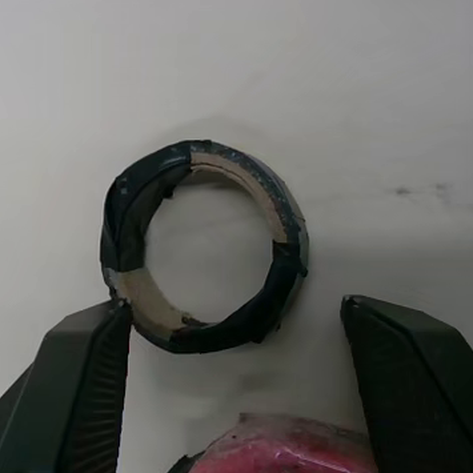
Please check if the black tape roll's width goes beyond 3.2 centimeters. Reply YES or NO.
YES

